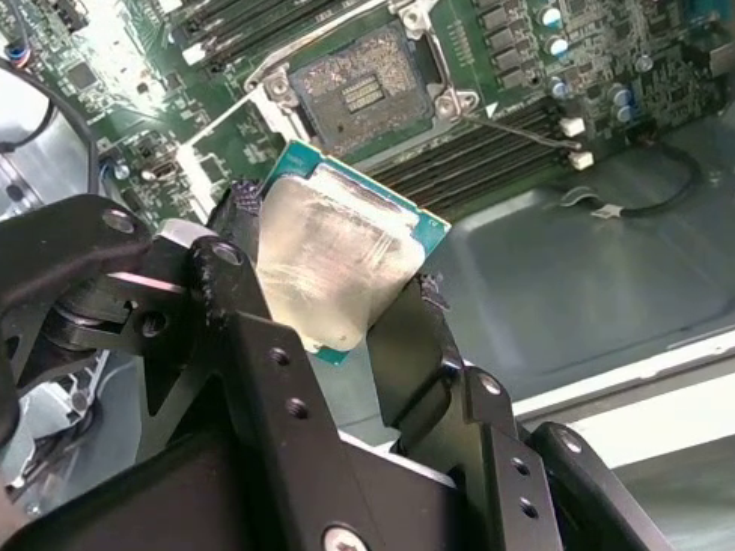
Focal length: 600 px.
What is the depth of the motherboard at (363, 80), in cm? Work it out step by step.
Real span ≈ 33.2 cm
Endpoints: (45, 80), (725, 80)
Span in pixels = 725 - 45 = 680 px
Distance = focal length × real span / span in pixels = 600 × 33.2 / 680 = 29.3 cm
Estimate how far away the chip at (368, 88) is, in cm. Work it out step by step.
Real span ≈ 5.9 cm
Endpoints: (307, 117), (418, 66)
Span in pixels = √((418 - 307)² + (117 - 66)²) = 122 px
Distance = focal length × real span / span in pixels = 600 × 5.9 / 122 = 29.0 cm
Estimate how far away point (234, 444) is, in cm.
7.7
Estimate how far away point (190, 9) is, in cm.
27.5
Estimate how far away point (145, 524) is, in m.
0.06
